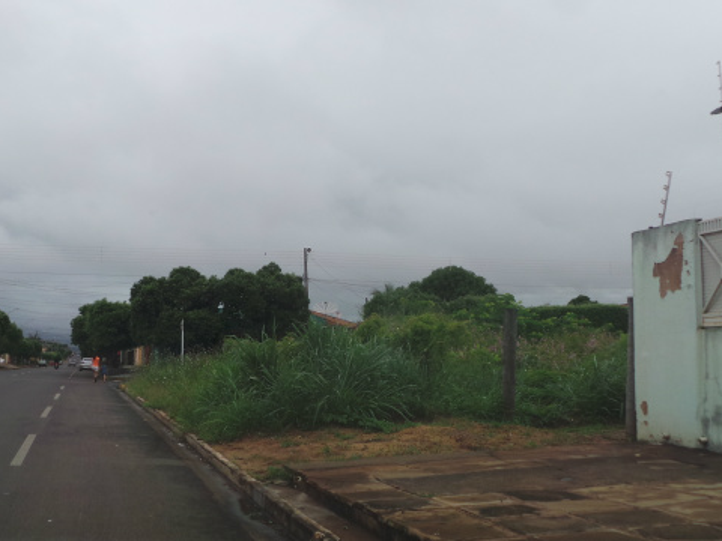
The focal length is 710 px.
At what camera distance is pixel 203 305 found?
110 ft

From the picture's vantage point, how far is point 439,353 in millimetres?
13962

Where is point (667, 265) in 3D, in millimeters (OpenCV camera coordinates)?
(3912, -67, 9196)

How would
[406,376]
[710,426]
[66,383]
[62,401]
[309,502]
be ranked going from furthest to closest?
[66,383]
[62,401]
[406,376]
[710,426]
[309,502]

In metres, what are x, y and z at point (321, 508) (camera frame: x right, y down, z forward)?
(-0.38, 2.26, 6.75)

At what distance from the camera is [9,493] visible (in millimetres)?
7110

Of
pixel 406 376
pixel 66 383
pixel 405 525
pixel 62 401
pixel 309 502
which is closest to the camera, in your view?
pixel 405 525

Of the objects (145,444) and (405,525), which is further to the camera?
(145,444)

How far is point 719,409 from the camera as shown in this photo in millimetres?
8326

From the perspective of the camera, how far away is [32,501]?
22.4 feet

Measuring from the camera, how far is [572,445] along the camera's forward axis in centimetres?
970

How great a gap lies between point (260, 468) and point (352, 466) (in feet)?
4.26

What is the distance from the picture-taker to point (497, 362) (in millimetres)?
15534

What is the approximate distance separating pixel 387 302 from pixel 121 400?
19.4 meters

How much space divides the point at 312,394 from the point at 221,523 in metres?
5.18

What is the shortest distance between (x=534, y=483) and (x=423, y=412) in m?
5.26

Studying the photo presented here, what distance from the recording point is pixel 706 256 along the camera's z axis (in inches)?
343

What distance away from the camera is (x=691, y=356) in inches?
344

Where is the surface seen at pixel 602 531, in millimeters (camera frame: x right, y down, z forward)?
(1700, 1839, 5057)

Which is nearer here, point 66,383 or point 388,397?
point 388,397

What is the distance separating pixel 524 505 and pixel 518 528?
2.67ft

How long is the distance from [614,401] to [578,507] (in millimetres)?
6440

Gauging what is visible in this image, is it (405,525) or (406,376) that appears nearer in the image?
(405,525)
